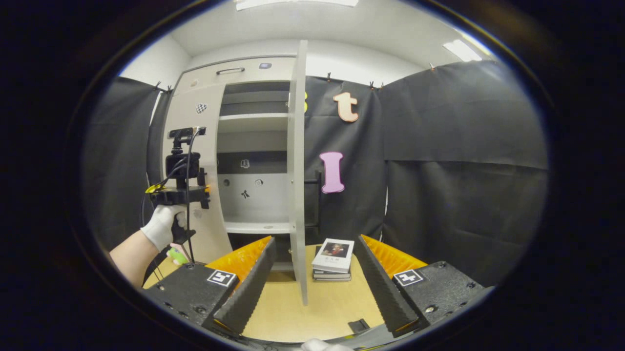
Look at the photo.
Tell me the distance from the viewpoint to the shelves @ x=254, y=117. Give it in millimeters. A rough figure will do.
The camera sees the shelves @ x=254, y=117 at a depth of 455 millimetres.
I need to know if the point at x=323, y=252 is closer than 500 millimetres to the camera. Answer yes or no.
No.
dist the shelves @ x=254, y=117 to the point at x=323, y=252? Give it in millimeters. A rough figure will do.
Measured in 3D, the distance from the shelves @ x=254, y=117 to the point at x=323, y=252 is 783 millimetres.
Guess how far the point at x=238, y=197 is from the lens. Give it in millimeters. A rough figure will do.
From where the picture was taken, the point at x=238, y=197 is about 773 millimetres away.
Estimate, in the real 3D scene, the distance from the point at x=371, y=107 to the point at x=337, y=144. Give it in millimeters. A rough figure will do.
The direct distance between the point at x=371, y=107 and the point at x=337, y=144 works out to 507 millimetres.
